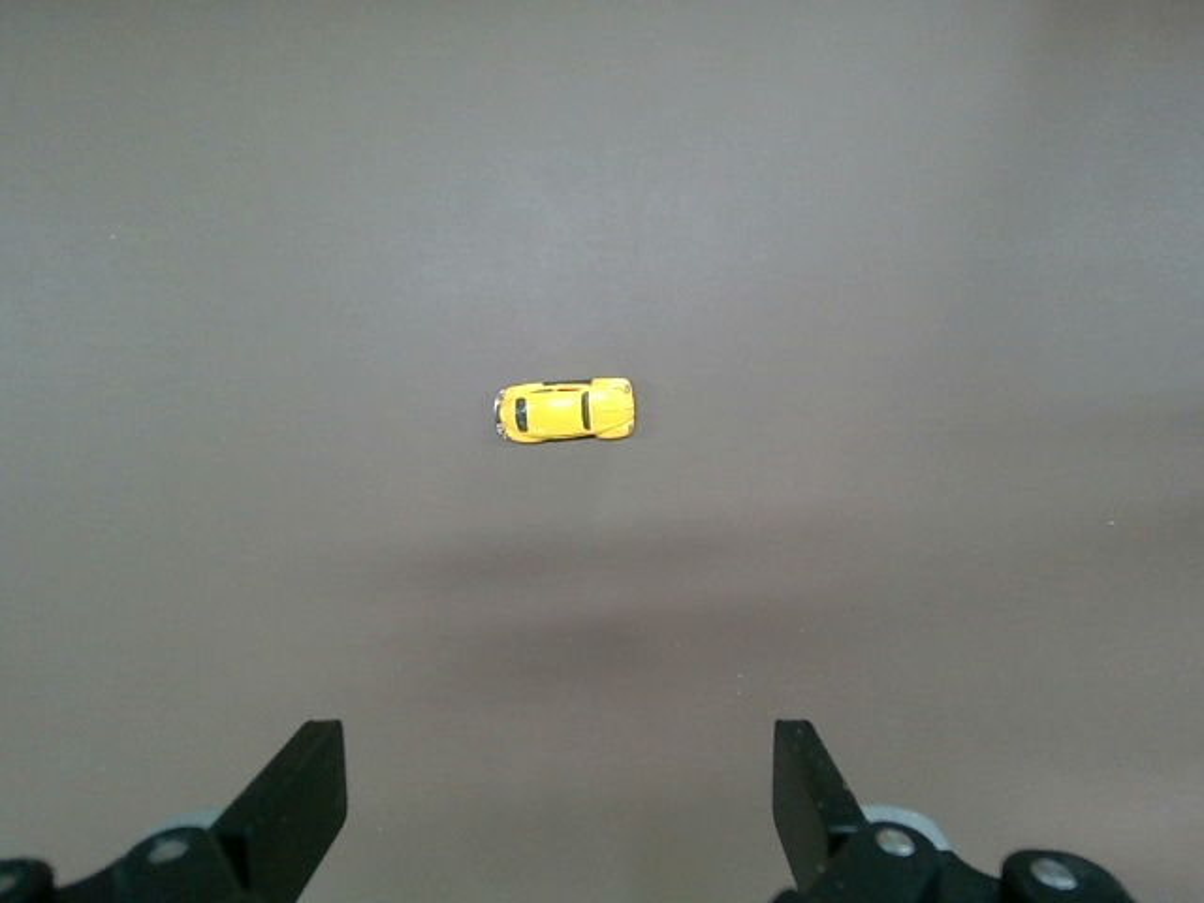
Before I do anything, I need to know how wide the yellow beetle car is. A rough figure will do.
~0.05m

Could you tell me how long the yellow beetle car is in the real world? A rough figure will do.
~0.11m

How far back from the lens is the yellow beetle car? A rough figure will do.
~0.56m

